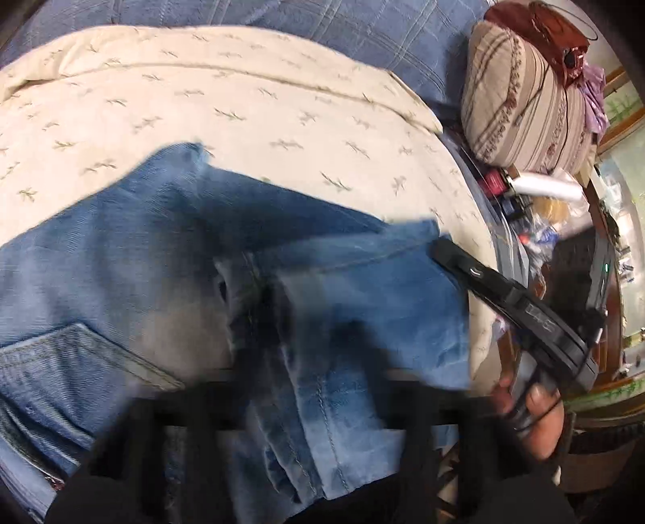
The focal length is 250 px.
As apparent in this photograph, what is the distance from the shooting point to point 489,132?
0.341 m

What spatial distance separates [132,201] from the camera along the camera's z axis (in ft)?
0.348

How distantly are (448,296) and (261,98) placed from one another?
241mm

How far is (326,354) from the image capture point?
0.378 feet

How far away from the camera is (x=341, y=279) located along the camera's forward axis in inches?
5.45

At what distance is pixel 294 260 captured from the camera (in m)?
0.130

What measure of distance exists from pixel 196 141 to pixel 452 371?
0.895 feet

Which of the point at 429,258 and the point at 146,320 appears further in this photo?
the point at 429,258

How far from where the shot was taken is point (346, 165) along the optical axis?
201mm

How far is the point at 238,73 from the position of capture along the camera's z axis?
0.190 metres

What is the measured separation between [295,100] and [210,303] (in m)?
0.206

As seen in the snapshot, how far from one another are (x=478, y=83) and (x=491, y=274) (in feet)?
1.421

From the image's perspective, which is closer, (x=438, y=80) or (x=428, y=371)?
(x=428, y=371)

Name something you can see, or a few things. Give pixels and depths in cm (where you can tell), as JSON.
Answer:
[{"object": "cream quilt", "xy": [242, 100], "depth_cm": 17.8}, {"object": "pants", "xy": [169, 258], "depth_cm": 11.1}, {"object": "striped cushion", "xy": [528, 100]}]

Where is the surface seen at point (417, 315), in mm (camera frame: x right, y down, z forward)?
(76, 36, 164)

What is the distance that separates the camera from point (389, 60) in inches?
11.50

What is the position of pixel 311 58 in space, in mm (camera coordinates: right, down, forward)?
(0, -267, 240)

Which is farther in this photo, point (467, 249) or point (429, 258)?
point (467, 249)
